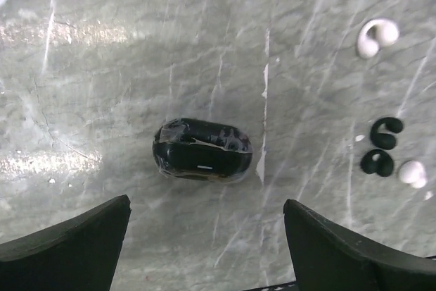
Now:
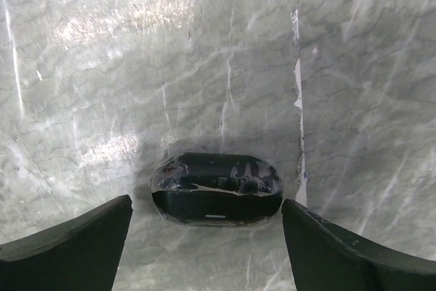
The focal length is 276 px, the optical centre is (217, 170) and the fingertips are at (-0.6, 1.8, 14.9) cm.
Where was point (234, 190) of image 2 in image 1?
[222, 146]
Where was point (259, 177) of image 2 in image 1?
[239, 139]
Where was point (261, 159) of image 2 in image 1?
[239, 129]
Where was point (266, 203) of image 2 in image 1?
[242, 160]
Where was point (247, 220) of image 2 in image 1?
[227, 173]
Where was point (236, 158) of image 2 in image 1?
[223, 125]
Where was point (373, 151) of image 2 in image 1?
[308, 135]
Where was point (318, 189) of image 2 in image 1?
[273, 161]
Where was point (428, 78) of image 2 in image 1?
[342, 90]
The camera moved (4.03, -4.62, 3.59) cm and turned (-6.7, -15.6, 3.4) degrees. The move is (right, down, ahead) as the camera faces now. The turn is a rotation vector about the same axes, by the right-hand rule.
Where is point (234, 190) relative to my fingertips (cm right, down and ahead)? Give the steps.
In image 1: (222, 146)
Lens distortion: small
Without the rotation = (222, 146) rotated by (6.7, 15.6, -3.4) degrees = (298, 108)
Parallax in y = 108 - 190 = -82 px
Pixels from centre = 108 - 170 = -62 px
Depth = (focal length × move down - pixels from centre × move ahead) / parallax = (276 × (-4.62) - (-62) × 3.59) / (-82) = (-1275.12 - (-222.58)) / (-82) = -1052.54 / (-82) = 12.8 cm
Right of the camera = (x - centre x) × depth / focal length = (234 - 217) × 12.8 / 276 = 0.8 cm
Down from the camera = (y - centre y) × depth / focal length = (190 - 170) × 12.8 / 276 = 0.9 cm
From the fingertips = (right, down, depth) - fingertips = (0.8, 0.9, 12.8) - (-0.6, 1.8, 14.9) = (1.4, -0.9, -2.1) cm
Would closing now pinch that exact spot? no
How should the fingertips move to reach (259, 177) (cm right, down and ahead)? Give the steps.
In image 1: (239, 139)
Lens distortion: small
Without the rotation = (239, 139) rotated by (6.7, 15.6, -3.4) degrees = (317, 99)
Parallax in y = 99 - 177 = -78 px
Pixels from centre = 99 - 170 = -71 px
Depth = (focal length × move down - pixels from centre × move ahead) / parallax = (276 × (-4.62) - (-71) × 3.59) / (-78) = (-1275.12 - (-254.89)) / (-78) = -1020.23 / (-78) = 13.1 cm
Right of the camera = (x - centre x) × depth / focal length = (259 - 217) × 13.1 / 276 = 2.0 cm
Down from the camera = (y - centre y) × depth / focal length = (177 - 170) × 13.1 / 276 = 0.3 cm
From the fingertips = (right, down, depth) - fingertips = (2.0, 0.3, 13.1) - (-0.6, 1.8, 14.9) = (2.6, -1.5, -1.8) cm
Would closing now pinch that exact spot? no
